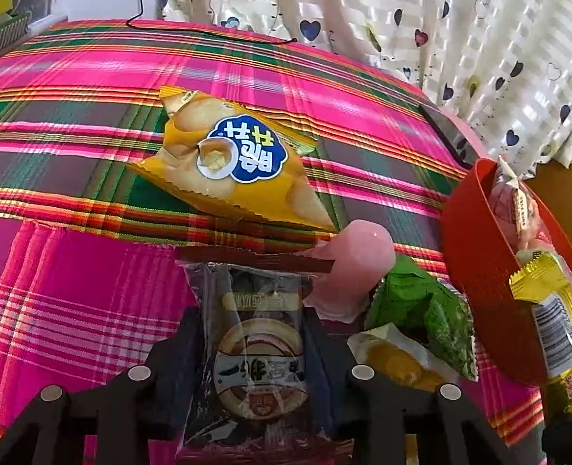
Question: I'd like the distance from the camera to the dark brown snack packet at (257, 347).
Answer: approximately 10 centimeters

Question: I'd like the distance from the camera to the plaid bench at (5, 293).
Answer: approximately 9 centimeters

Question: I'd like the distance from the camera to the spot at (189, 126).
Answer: approximately 14 centimeters

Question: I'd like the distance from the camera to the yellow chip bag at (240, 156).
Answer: approximately 13 centimeters

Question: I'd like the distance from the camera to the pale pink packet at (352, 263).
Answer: approximately 12 centimeters

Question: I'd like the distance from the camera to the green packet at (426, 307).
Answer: approximately 13 centimeters

